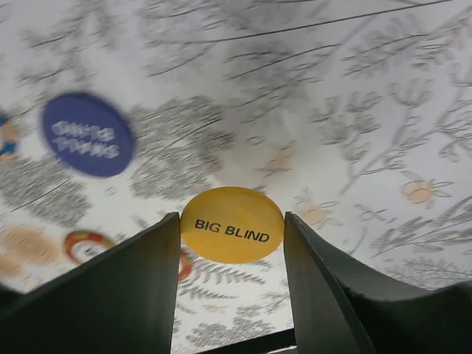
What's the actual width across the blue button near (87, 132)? 4.7 centimetres, roughly.
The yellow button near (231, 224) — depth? 15.0 centimetres from the camera.
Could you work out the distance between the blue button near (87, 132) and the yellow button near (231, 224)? It comes to 8.6 centimetres.
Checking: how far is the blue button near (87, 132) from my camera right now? It's roughly 16.7 centimetres from the lens.
